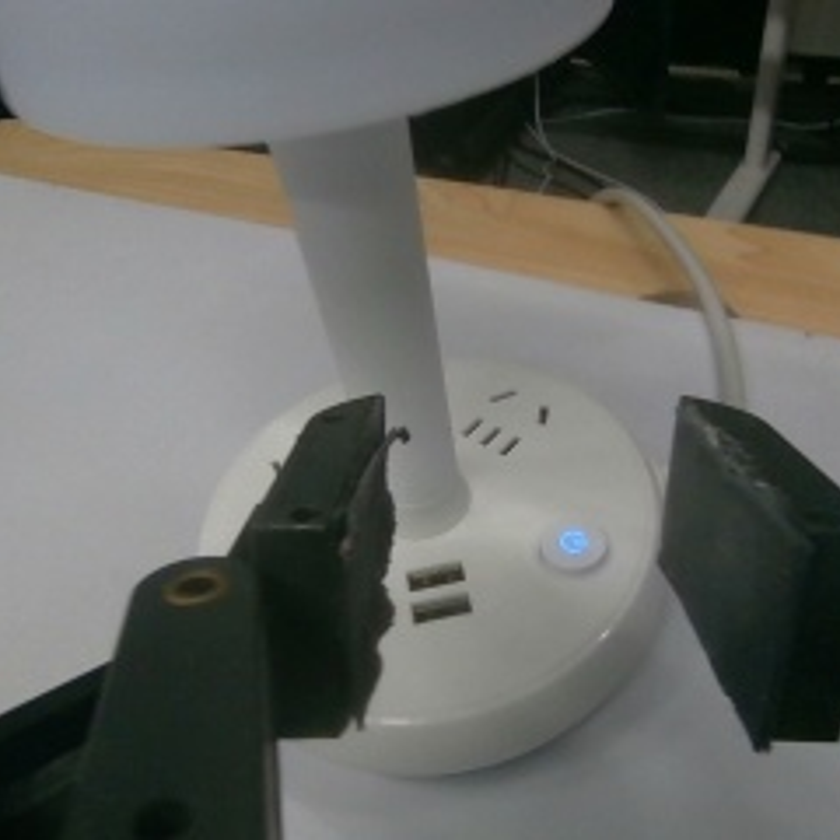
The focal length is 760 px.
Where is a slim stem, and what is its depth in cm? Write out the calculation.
Location: (386, 334)
Endpoints: (329, 345), (435, 323)
Apparent size = √((435 − 329)² + (345 − 323)²) = 108 px
Actual size ≈ 2.1 cm
Distance = focal length × actual size / apparent size = 760 × 2.1 / 108 = 14.8 cm
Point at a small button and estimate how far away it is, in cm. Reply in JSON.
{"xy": [572, 544], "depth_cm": 17.7}
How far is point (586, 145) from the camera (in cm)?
184.1
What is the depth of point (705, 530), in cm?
8.9
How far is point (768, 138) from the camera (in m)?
1.59
